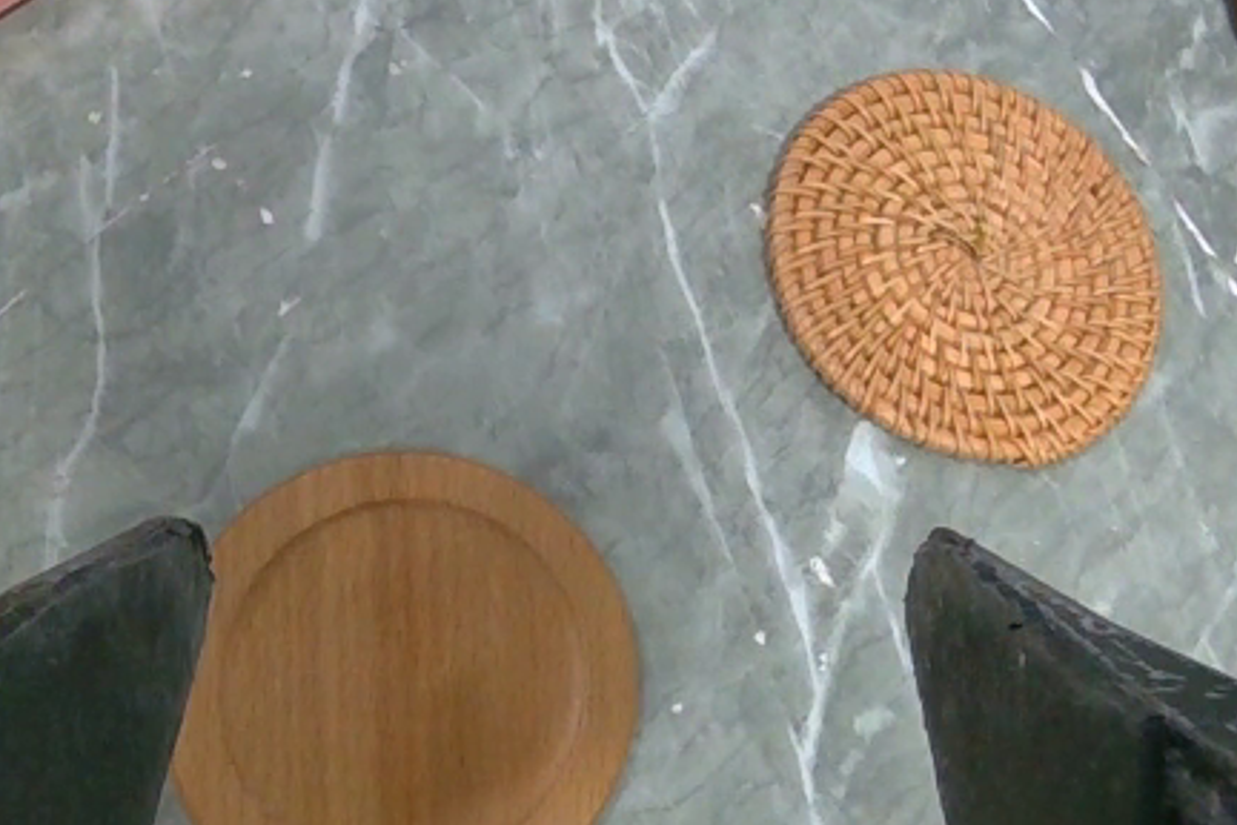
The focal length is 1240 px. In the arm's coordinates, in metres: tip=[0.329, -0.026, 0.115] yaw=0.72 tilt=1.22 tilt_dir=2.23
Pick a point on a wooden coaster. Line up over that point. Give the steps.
Wooden coaster: at (413, 691)
Spot straight below the gripper: (484, 647)
Error right in the image: about -0.014 m
Error up in the image: about -0.009 m
Image right, in the arm's axes = (cos(yaw), sin(yaw)) = (cos(0.72), sin(0.72)) = (0.752, 0.659)
Image up, in the arm's axes = (-sin(yaw), cos(yaw)) = (-0.659, 0.752)
Move = error right * image right + error up * image up = -0.014 * (0.752, 0.659) + (-0.009) * (-0.659, 0.752) = (-0.005, -0.016) m
New position = tip + move = (0.329, -0.026) + (-0.005, -0.016) = (0.324, -0.042) m
Length of the move = sqrt((-0.005)^2 + (-0.016)^2) = 0.017 m
Lined up already (within 0.02 m)? 0.017 < 0.02, so yes
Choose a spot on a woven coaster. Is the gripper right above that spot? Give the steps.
Woven coaster: at (963, 239)
Spot straight below the gripper: (484, 647)
Error right in the image: about 0.108 m
Error up in the image: about 0.097 m
Image right, in the arm's axes = (cos(yaw), sin(yaw)) = (cos(0.72), sin(0.72)) = (0.752, 0.659)
Image up, in the arm's axes = (-sin(yaw), cos(yaw)) = (-0.659, 0.752)
Move = error right * image right + error up * image up = 0.108 * (0.752, 0.659) + 0.097 * (-0.659, 0.752) = (0.017, 0.144) m
New position = tip + move = (0.329, -0.026) + (0.017, 0.144) = (0.346, 0.118) m
Length of the move = sqrt(0.017^2 + 0.144^2) = 0.145 m
Lined up (within 0.02 m)? 0.145 >= 0.02, so no
